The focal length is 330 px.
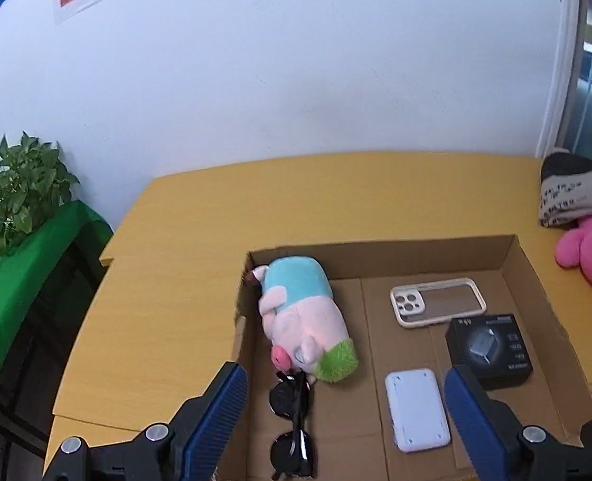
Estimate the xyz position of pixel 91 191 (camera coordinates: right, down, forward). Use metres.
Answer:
(-0.732, -0.189, 0.984)

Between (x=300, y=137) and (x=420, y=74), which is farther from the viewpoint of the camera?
(x=300, y=137)

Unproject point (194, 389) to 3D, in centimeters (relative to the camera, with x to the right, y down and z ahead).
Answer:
(-14.7, 19.9, 40.0)

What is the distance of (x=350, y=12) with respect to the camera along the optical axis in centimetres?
65.6

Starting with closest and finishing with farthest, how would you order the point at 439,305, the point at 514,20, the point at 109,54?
the point at 439,305
the point at 514,20
the point at 109,54

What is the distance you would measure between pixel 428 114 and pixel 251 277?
2.284 feet

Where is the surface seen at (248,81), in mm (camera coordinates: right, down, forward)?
(-136, -420, 785)

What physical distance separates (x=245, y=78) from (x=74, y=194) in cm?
74.2

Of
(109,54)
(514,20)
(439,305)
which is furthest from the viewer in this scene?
(109,54)

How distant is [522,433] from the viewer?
0.199ft

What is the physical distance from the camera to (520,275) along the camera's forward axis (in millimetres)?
415

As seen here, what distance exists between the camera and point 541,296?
1.155 feet

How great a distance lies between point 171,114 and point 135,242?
0.383 m

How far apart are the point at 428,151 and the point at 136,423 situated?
0.948 m

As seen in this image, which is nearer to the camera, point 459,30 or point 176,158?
point 459,30

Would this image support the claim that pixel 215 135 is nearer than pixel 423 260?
No

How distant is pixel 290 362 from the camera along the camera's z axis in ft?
1.176

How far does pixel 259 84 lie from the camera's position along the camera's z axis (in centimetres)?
78.9

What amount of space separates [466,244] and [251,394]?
38.5cm

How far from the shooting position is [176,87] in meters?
0.786

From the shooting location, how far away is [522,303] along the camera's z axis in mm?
405

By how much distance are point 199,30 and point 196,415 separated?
877 mm

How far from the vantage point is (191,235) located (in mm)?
680
